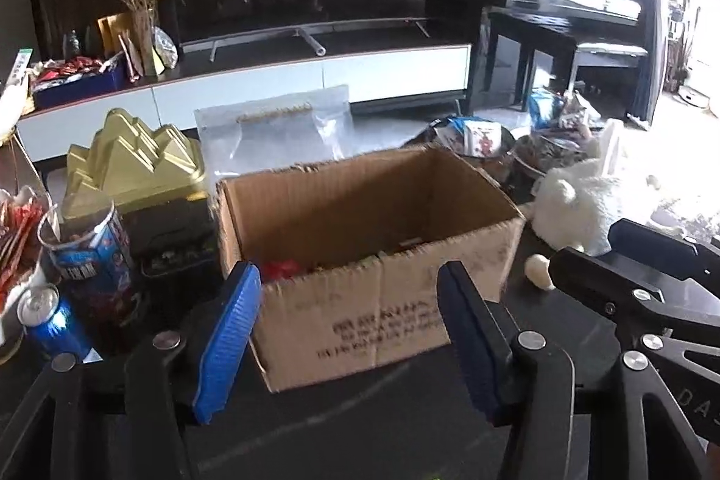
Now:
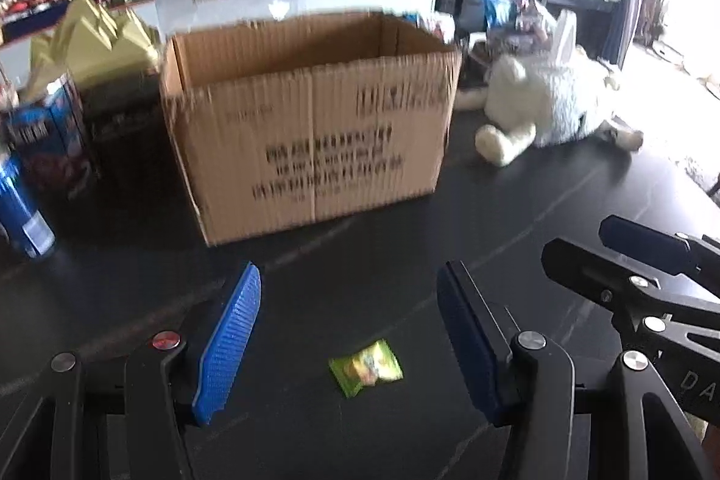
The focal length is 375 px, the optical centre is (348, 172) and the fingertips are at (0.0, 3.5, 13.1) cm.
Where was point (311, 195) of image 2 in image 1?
[373, 351]
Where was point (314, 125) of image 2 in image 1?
[380, 302]
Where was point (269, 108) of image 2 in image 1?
[338, 295]
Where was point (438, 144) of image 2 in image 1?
[495, 292]
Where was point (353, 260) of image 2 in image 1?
[411, 404]
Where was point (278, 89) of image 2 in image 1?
[348, 279]
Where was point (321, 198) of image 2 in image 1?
[382, 352]
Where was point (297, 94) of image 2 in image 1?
[366, 281]
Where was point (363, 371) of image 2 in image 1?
out of view
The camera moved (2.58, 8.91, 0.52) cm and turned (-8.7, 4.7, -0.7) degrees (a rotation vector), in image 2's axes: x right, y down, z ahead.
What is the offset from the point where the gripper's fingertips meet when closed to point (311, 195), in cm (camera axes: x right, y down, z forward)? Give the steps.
In image 1: (373, 351)
Lens distortion: too large to triangulate
Depth: about 31.7 cm
Right of the camera = (x - centre x) * depth / focal length = (311 - 348) * 31.7 / 375 = -3.1 cm
Down from the camera = (y - centre y) * depth / focal length = (195 - 172) * 31.7 / 375 = 1.9 cm
Offset = (right, down, depth) - fingertips = (-3.1, 1.9, 31.7) - (0.0, 3.5, 13.1) = (-3.1, -1.6, 18.6) cm
Would the fingertips close on that exact spot? no
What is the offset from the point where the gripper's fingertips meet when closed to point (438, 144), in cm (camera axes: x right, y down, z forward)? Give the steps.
In image 1: (495, 292)
Lens distortion: too large to triangulate
Depth: about 33.3 cm
Right of the camera: about 8.2 cm
Down from the camera: about -2.6 cm
Offset = (right, down, depth) - fingertips = (8.2, -2.6, 33.3) - (0.0, 3.5, 13.1) = (8.2, -6.1, 20.2) cm
Would the fingertips close on that exact spot? no
